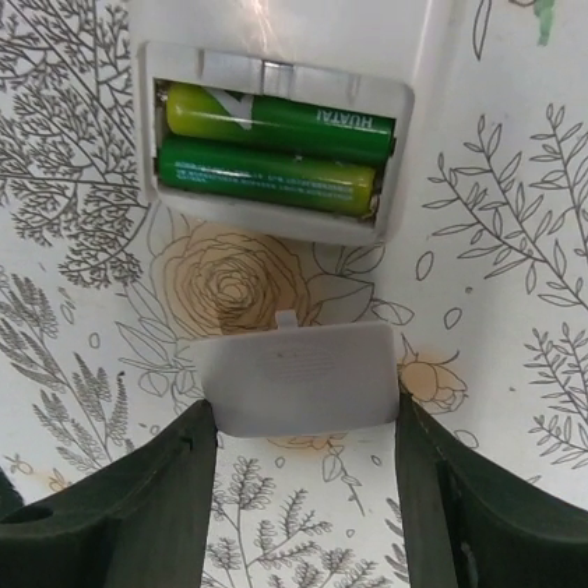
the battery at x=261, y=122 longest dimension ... 1.7 inches
